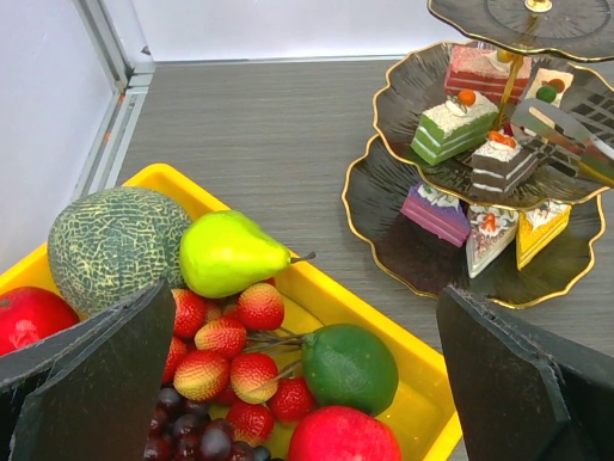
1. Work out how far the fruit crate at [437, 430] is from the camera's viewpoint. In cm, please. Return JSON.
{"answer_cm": 33.9}
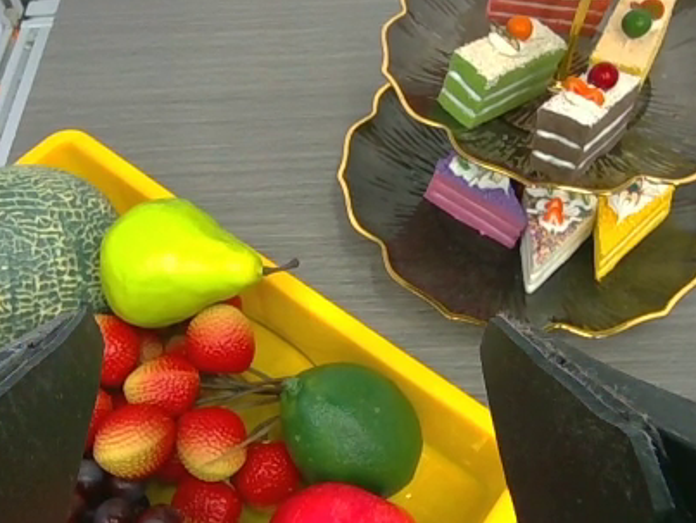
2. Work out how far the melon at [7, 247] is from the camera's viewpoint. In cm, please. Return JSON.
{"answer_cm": 33.7}
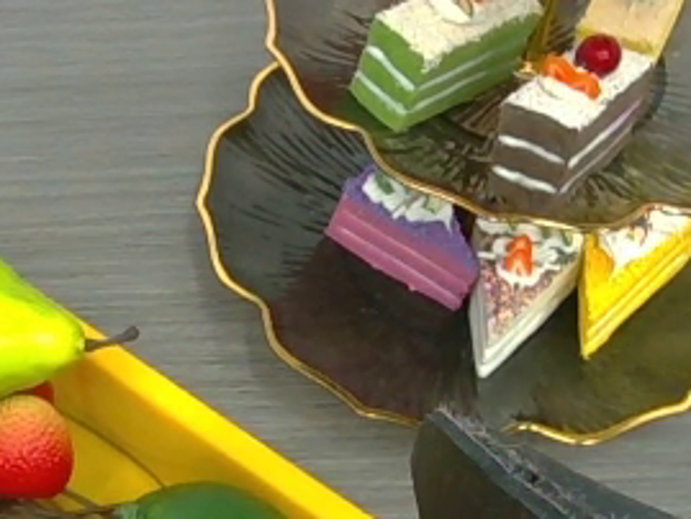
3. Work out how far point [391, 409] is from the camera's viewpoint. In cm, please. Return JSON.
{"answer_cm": 40.5}
